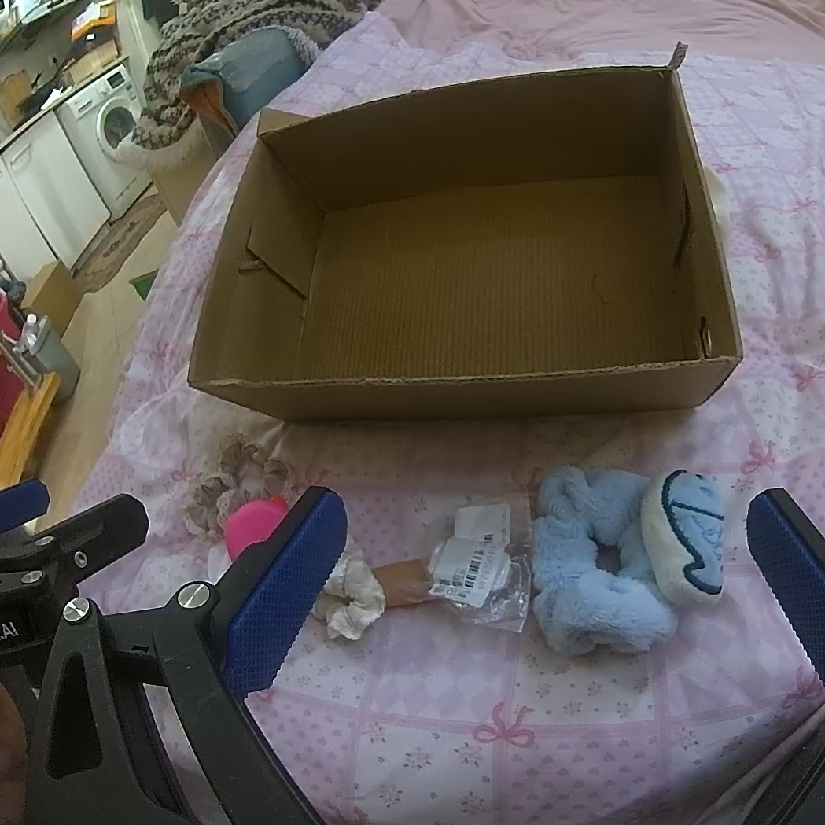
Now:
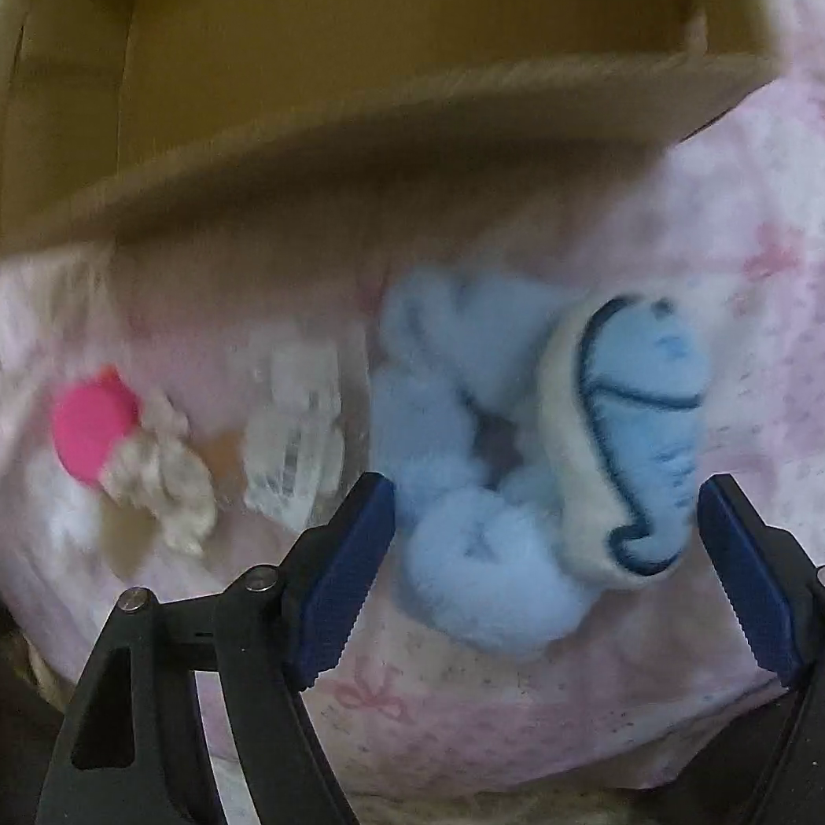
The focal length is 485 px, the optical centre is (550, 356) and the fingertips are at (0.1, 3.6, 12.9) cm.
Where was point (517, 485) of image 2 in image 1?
[625, 574]
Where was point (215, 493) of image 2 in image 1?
[384, 596]
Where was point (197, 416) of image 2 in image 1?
[373, 553]
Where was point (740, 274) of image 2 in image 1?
[740, 471]
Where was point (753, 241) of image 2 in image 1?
[747, 453]
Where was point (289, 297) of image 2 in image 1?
[461, 483]
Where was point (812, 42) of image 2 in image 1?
[785, 324]
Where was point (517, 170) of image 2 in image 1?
[608, 422]
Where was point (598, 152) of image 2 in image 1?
[655, 412]
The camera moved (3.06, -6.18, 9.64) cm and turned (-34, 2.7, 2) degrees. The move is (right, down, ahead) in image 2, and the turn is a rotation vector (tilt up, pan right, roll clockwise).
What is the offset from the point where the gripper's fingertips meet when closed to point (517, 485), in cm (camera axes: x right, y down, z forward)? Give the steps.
Match in image 1: (625, 574)
Lens distortion: too large to triangulate
Estimated depth: about 11.0 cm
Right of the camera = (x - centre x) * depth / focal length = (517 - 550) * 11.0 / 485 = -0.7 cm
Down from the camera = (y - centre y) * depth / focal length = (485 - 356) * 11.0 / 485 = 2.9 cm
From the fingertips = (right, down, depth) - fingertips = (-0.7, 2.9, 11.0) - (0.1, 3.6, 12.9) = (-0.8, -0.7, -1.9) cm
Is that point where the fingertips would close? maybe
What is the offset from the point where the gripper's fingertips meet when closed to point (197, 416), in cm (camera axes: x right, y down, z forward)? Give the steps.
Match in image 1: (373, 553)
Lens distortion: too large to triangulate
Estimated depth: about 15.1 cm
Right of the camera: about -13.7 cm
Down from the camera: about 2.3 cm
From the fingertips = (right, down, depth) - fingertips = (-13.7, 2.3, 15.1) - (0.1, 3.6, 12.9) = (-13.8, -1.3, 2.2) cm
Is that point where the fingertips would close? no
